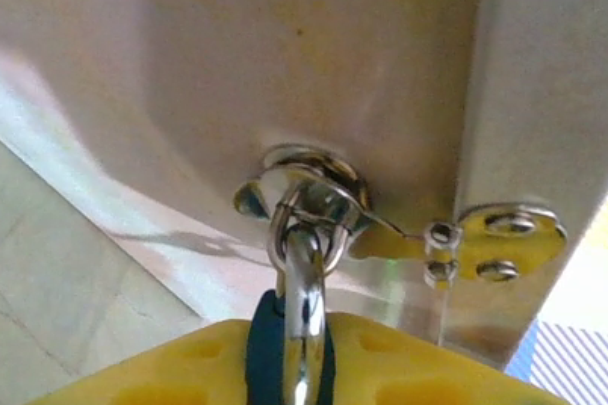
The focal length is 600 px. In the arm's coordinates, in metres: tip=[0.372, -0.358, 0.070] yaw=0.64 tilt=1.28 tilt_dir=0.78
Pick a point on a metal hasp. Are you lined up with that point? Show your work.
Metal hasp: at (319, 198)
Spot straight below the gripper: (27, 297)
Error right in the picture ≈ -0.010 m, after correcting for the viewing angle (in raw pixels, the point is right of the landing spot)
Error up in the picture ≈ 0.031 m
Picture right, in the arm's axes = (cos(yaw), sin(yaw)) = (cos(0.64), sin(0.64)) = (0.802, 0.597)
Picture up, in the arm's axes = (-sin(yaw), cos(yaw)) = (-0.597, 0.802)
Move = error right · picture right + error up · picture up = -0.010 · (0.802, 0.597) + 0.031 · (-0.597, 0.802) = (-0.027, 0.019) m
New position = tip + move = (0.372, -0.358) + (-0.027, 0.019) = (0.345, -0.339) m
Distance to move = √((-0.027)² + 0.019²) = 0.033 m
Lined up (within 0.02 m)? 0.033 ≥ 0.02, so no
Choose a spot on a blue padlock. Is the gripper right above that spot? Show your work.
Blue padlock: at (300, 340)
Spot straight below the gripper: (27, 297)
Error right in the picture ≈ -0.019 m, after correcting for the viewing angle (in raw pixels, the point is right of the landing spot)
Error up in the picture ≈ 0.018 m, after correcting for the viewing angle (in raw pixels, the point is below the landing spot)
Picture right, in the arm's axes = (cos(yaw), sin(yaw)) = (cos(0.64), sin(0.64)) = (0.802, 0.597)
Picture up, in the arm's axes = (-sin(yaw), cos(yaw)) = (-0.597, 0.802)
Move = error right · picture right + error up · picture up = -0.019 · (0.802, 0.597) + 0.018 · (-0.597, 0.802) = (-0.026, 0.003) m
New position = tip + move = (0.372, -0.358) + (-0.026, 0.003) = (0.346, -0.355) m
Distance to move = √((-0.026)² + 0.003²) = 0.026 m
Lined up (within 0.02 m)? 0.026 ≥ 0.02, so no
